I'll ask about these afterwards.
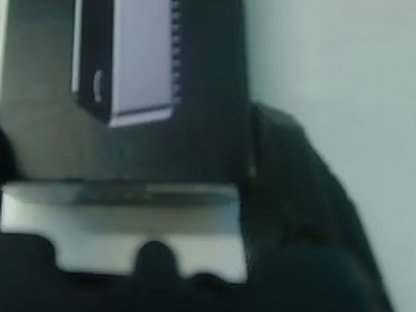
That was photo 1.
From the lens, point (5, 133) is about 97 mm away.
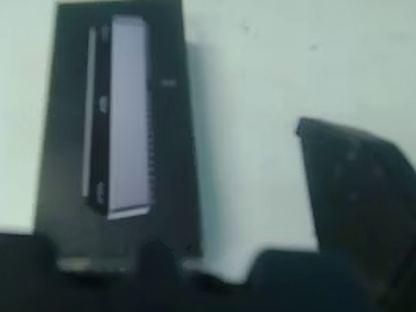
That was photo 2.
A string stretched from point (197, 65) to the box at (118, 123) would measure 57 mm.
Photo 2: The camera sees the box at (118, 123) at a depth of 170 mm.
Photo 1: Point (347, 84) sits 137 mm from the camera.
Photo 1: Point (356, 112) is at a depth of 135 mm.
